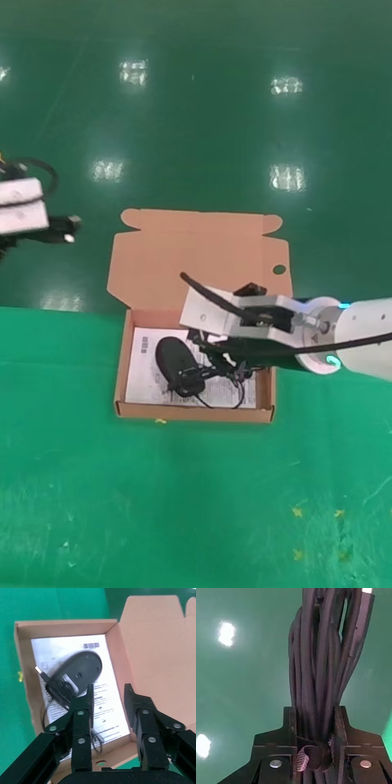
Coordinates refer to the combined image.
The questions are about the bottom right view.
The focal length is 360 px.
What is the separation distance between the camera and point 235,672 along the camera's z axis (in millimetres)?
646

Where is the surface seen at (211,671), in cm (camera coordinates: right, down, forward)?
(-16.2, -2.7, 69.8)

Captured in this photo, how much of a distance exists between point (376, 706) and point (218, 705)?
1.118 ft

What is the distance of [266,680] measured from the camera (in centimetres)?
58.9

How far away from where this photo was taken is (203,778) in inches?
29.75

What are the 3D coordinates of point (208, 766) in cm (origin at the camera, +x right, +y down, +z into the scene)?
(-17.8, 16.9, 73.3)

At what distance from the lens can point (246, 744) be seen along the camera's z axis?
64.2cm

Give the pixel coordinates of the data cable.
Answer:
[325,634]

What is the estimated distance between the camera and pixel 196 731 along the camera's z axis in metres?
0.755

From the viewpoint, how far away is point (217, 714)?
2.284ft

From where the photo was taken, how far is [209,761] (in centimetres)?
73.2

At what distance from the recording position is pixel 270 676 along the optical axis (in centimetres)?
58.2

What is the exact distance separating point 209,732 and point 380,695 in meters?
0.395

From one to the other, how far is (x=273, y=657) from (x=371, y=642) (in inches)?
6.81
